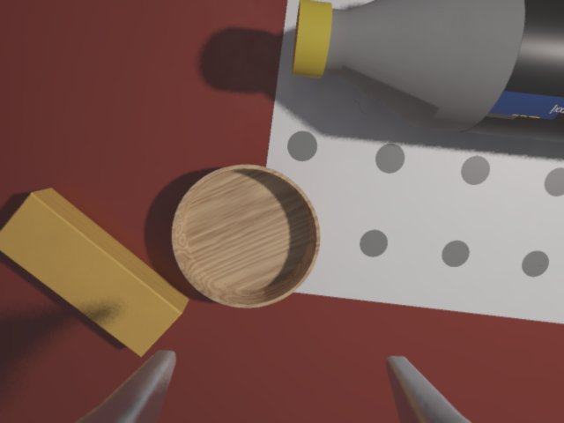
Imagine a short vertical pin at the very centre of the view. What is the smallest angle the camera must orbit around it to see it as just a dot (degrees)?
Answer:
11 deg
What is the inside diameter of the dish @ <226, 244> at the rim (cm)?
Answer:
7.3 cm
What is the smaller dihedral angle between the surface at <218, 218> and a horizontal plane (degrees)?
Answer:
0 deg
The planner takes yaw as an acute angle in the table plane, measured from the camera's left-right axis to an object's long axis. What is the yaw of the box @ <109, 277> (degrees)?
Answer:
43 deg
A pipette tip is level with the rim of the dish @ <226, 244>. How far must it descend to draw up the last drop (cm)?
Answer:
1.4 cm
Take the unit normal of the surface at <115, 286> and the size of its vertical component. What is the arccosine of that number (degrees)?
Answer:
0 deg
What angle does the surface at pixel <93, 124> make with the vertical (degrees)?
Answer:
90 deg
